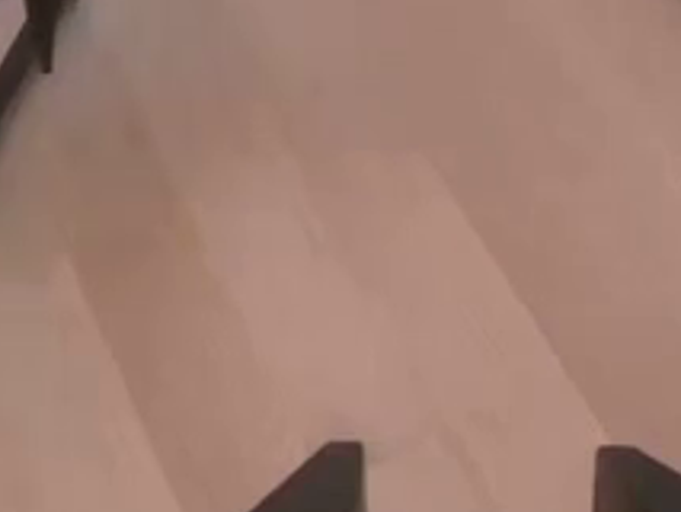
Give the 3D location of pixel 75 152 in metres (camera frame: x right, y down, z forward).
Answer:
(-0.107, -0.042, 0.432)

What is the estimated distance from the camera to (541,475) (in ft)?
1.140

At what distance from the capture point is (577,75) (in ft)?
1.456

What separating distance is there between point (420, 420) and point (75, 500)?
0.395 ft

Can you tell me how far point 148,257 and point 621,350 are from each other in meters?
0.182

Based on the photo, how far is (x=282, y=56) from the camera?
1.494 feet

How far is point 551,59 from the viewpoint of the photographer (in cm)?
44.9

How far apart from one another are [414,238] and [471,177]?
3.8cm

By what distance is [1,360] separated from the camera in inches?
15.05

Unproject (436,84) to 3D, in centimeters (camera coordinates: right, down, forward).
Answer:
(4.1, -7.2, 44.4)

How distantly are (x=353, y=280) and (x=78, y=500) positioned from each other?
0.126 meters

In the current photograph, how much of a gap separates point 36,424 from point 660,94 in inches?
11.09

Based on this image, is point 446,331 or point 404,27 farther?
point 404,27

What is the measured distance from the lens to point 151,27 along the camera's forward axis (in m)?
0.467

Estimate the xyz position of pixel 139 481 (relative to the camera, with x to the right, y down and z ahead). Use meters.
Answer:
(-0.068, 0.077, 0.354)

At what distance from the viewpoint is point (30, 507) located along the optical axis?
13.83 inches

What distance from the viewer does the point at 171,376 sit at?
0.376 meters

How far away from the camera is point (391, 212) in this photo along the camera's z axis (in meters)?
0.410

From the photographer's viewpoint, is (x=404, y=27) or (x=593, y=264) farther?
(x=404, y=27)
